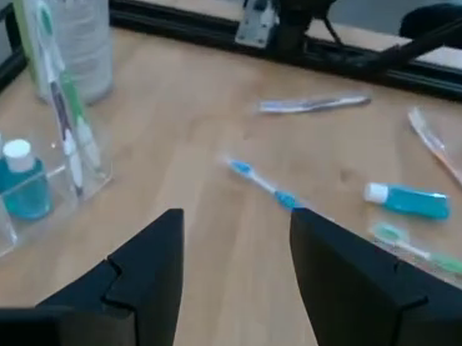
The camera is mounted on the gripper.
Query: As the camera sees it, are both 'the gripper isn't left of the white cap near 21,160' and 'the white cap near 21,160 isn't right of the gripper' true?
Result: yes
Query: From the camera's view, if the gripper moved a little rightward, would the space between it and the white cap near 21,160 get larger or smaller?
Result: larger
